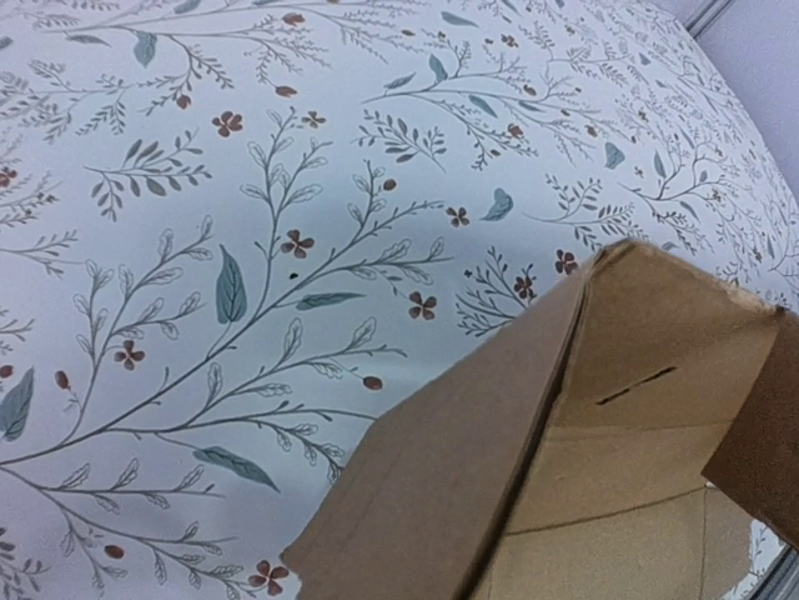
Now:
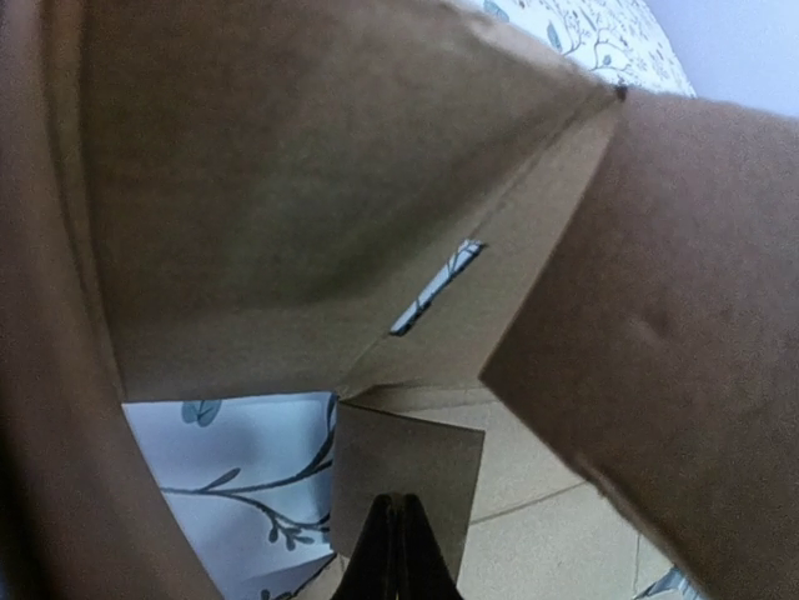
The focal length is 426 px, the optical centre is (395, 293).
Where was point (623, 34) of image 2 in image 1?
[718, 143]
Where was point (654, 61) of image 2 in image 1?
[747, 163]
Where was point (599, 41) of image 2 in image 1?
[697, 159]
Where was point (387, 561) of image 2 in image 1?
on the gripper
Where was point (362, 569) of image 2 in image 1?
on the gripper
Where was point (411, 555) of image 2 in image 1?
on the gripper
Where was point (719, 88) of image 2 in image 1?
out of view
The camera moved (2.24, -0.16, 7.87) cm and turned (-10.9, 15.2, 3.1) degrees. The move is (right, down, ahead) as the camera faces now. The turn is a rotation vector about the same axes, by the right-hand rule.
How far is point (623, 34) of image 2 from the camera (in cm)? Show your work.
Match in image 1: (718, 143)
Lens distortion: too large to triangulate
Depth ≈ 33.3 cm
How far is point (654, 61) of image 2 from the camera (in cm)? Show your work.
Match in image 1: (747, 163)
Lens distortion: too large to triangulate
Depth ≈ 36.8 cm
